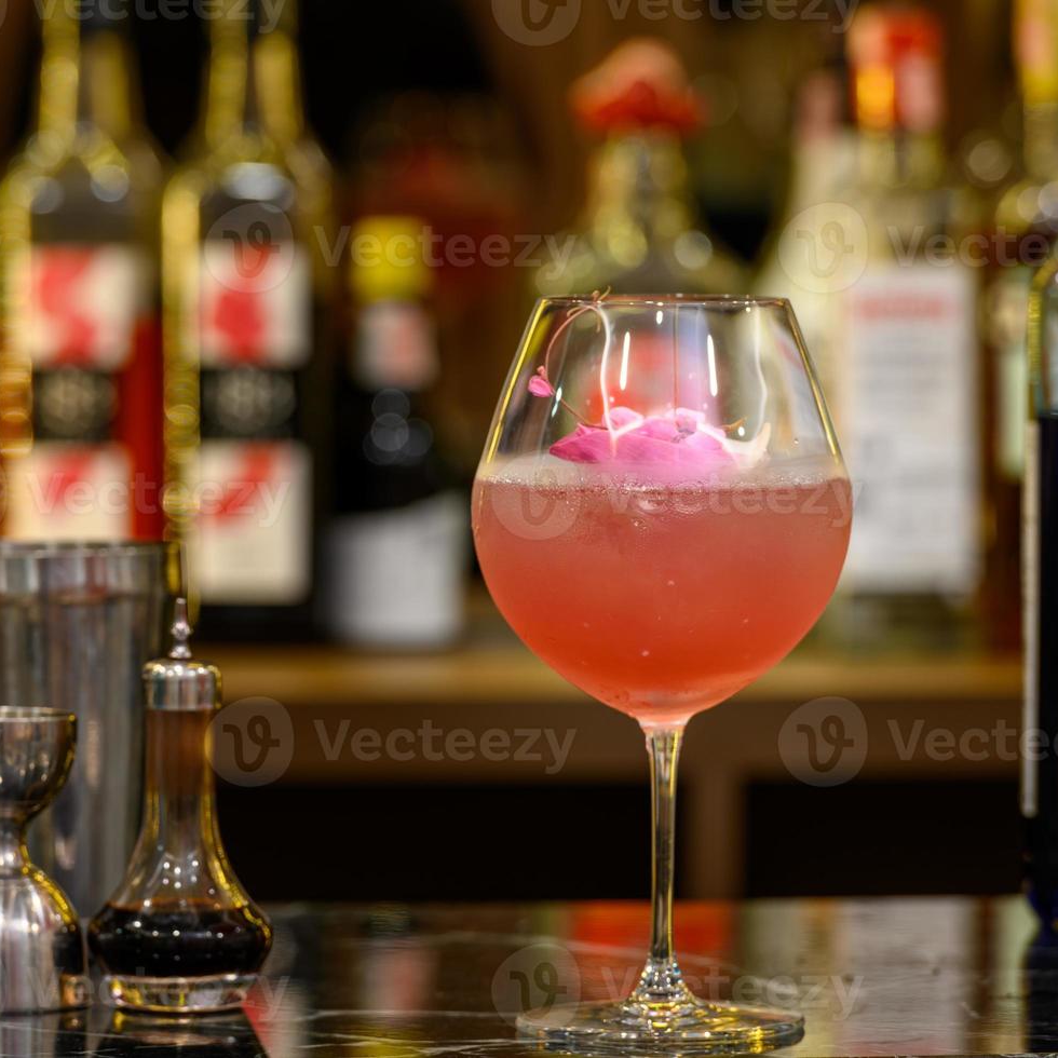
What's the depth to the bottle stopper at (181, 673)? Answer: Estimated at 1044 millimeters.
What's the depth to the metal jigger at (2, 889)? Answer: Estimated at 1032 millimeters.
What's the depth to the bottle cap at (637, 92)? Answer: Estimated at 1850 millimeters.
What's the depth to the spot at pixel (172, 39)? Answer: Estimated at 2224 millimeters.
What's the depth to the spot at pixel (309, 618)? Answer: Estimated at 1859 millimeters.
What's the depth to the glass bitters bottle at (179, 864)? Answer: Estimated at 1035 millimeters.
